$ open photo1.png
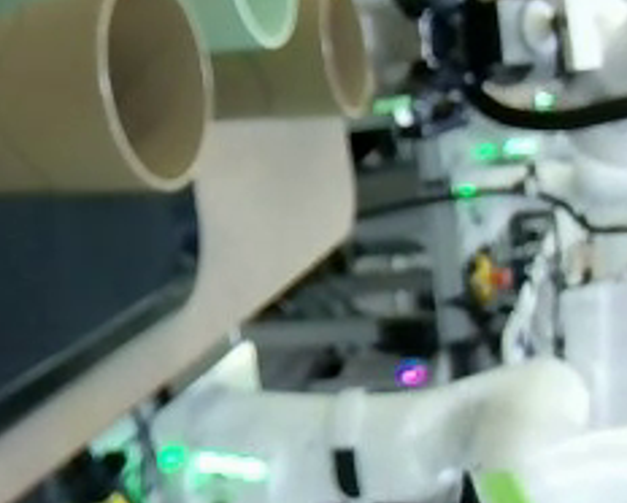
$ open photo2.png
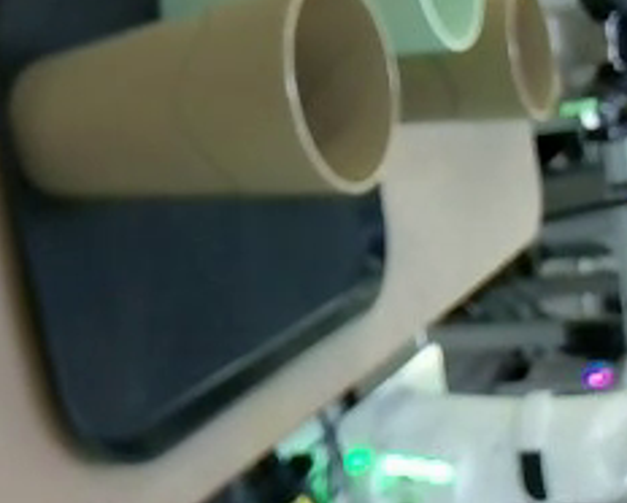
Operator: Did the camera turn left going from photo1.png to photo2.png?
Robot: yes
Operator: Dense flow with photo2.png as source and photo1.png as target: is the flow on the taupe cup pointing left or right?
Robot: left
